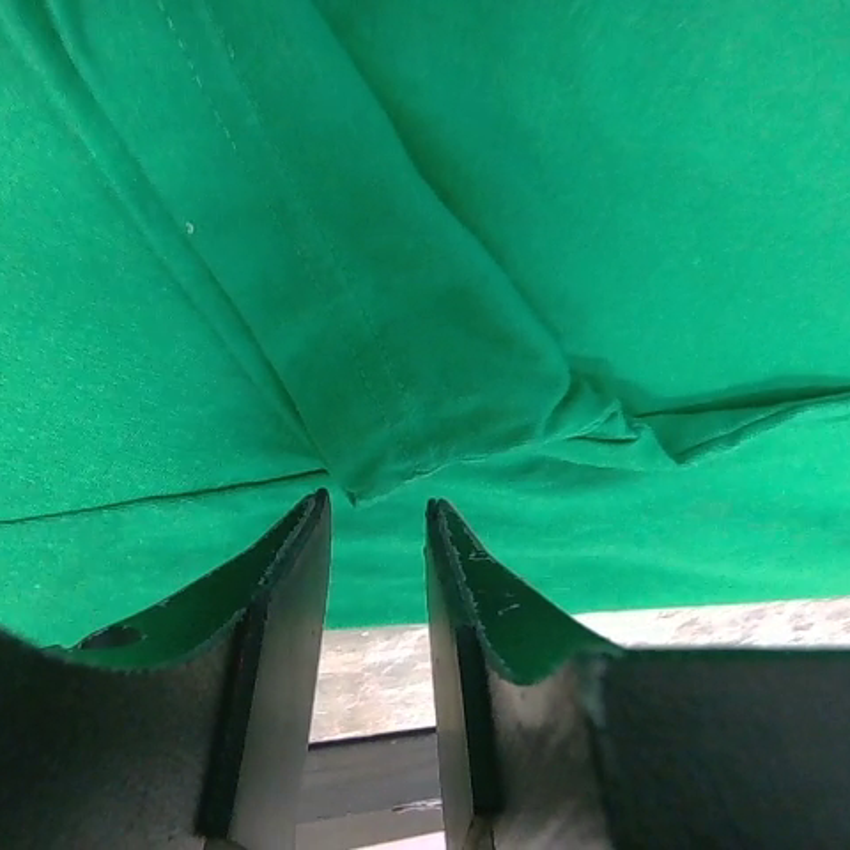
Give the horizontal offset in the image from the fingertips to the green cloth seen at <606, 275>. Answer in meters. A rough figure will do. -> right: 0.05 m
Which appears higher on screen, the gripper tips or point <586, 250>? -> point <586, 250>
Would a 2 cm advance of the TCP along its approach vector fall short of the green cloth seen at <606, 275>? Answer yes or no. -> yes
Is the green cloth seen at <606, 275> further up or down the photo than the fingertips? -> up
